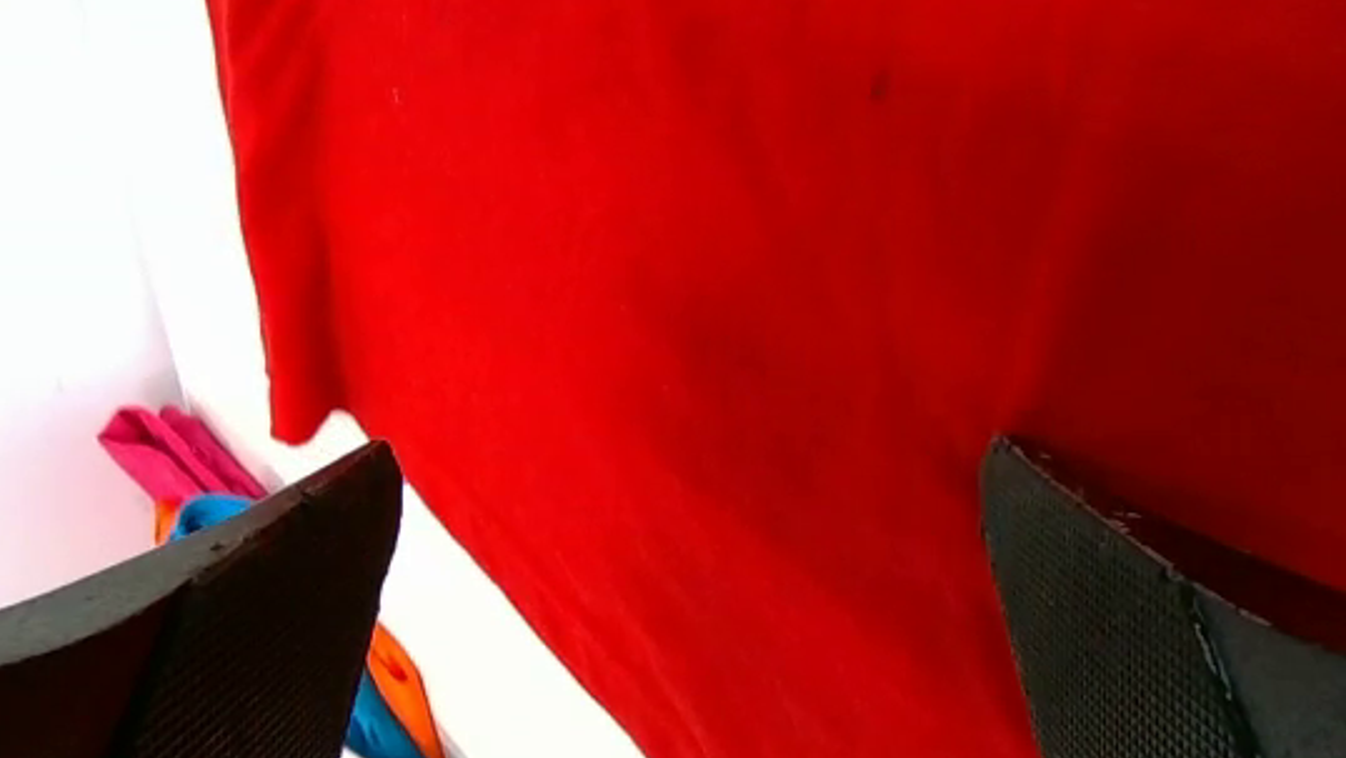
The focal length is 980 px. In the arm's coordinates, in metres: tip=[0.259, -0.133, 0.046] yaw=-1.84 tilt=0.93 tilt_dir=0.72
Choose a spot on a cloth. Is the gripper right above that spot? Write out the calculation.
Cloth: at (749, 123)
Spot straight below the gripper: (840, 387)
Error right in the picture ≈ -0.023 m
Error up in the picture ≈ 0.042 m
Picture right, in the arm's axes = (cos(yaw), sin(yaw)) = (cos(-1.84), sin(-1.84)) = (-0.266, -0.964)
Picture up, in the arm's axes = (-sin(yaw), cos(yaw)) = (0.964, -0.266)
Move = error right × picture right + error up × picture up = -0.023 × (-0.266, -0.964) + 0.042 × (0.964, -0.266) = (0.047, 0.011) m
New position = tip + move = (0.259, -0.133) + (0.047, 0.011) = (0.306, -0.122) m
Distance to move = √(0.047² + 0.011²) = 0.048 m
Lined up (within 0.02 m)? 0.048 ≥ 0.02, so no
